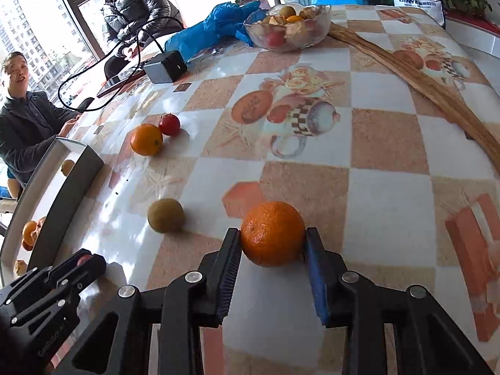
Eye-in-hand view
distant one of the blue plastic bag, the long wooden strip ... The blue plastic bag
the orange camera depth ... 10.5 cm
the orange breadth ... 3.2 cm
